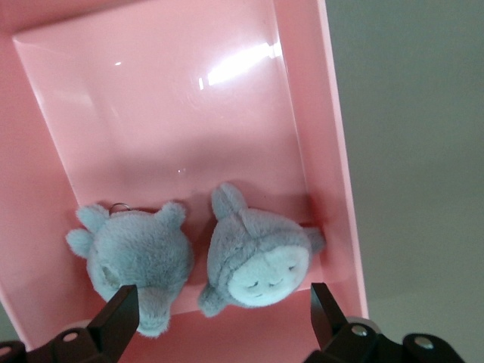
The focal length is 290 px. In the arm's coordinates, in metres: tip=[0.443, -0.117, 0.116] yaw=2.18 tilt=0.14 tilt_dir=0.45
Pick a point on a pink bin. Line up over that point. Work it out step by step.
Pink bin: at (141, 103)
Going straight down, the gripper lands at: (230, 239)
Error right in the image ≈ -0.078 m
Error up in the image ≈ 0.103 m
Image right, in the arm's axes = (cos(yaw), sin(yaw)) = (cos(2.18), sin(2.18)) = (-0.572, 0.820)
Image up, in the arm's axes = (-sin(yaw), cos(yaw)) = (-0.820, -0.572)
Move = error right × image right + error up × image up = -0.078 × (-0.572, 0.820) + 0.103 × (-0.820, -0.572) = (-0.040, -0.123) m
New position = tip + move = (0.443, -0.117) + (-0.040, -0.123) = (0.403, -0.240) m
Distance to move = √((-0.040)² + (-0.123)²) = 0.129 m
Lined up before the move (within 0.02 m)? 0.129 ≥ 0.02, so no
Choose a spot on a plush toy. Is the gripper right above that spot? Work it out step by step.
Plush toy: at (261, 252)
Going straight down, the gripper lands at: (230, 239)
Error right in the image ≈ 0.024 m
Error up in the image ≈ -0.008 m
Image right, in the arm's axes = (cos(yaw), sin(yaw)) = (cos(2.18), sin(2.18)) = (-0.572, 0.820)
Image up, in the arm's axes = (-sin(yaw), cos(yaw)) = (-0.820, -0.572)
Move = error right × image right + error up × image up = 0.024 × (-0.572, 0.820) + (-0.008) × (-0.820, -0.572) = (-0.007, 0.024) m
New position = tip + move = (0.443, -0.117) + (-0.007, 0.024) = (0.436, -0.093) m
Distance to move = √((-0.007)² + 0.024²) = 0.025 m
Lined up (within 0.02 m)? 0.025 ≥ 0.02, so no
